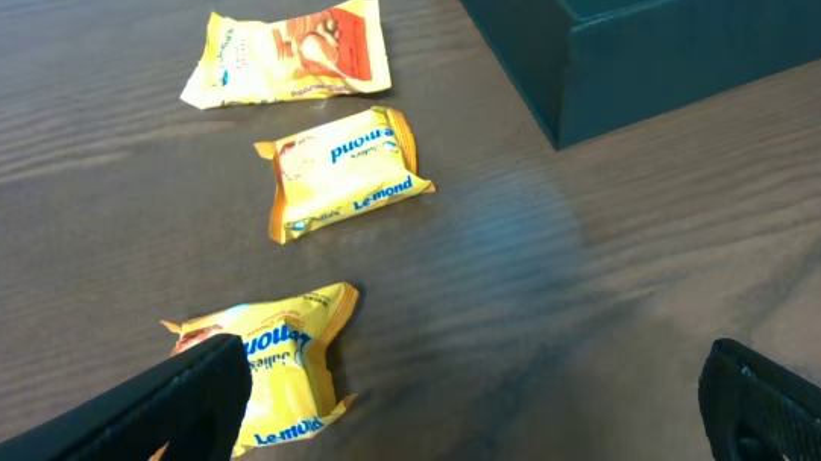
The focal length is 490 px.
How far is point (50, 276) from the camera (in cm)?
24.0
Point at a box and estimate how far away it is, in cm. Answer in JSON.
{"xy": [641, 11], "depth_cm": 20.3}
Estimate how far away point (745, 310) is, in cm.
20.4
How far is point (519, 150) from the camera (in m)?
0.264
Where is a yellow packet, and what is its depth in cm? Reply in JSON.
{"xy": [310, 56], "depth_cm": 28.0}
